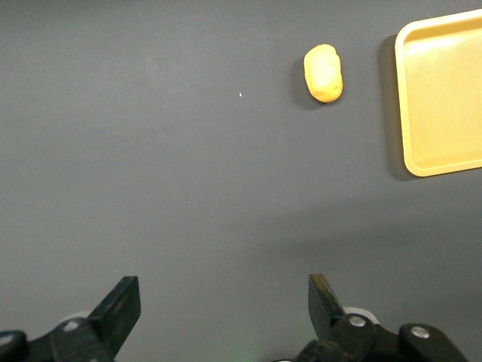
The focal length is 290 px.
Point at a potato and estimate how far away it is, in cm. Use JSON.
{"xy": [324, 74], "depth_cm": 47.7}
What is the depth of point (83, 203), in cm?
55.6
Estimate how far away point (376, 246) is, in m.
0.574
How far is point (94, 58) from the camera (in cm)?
51.3
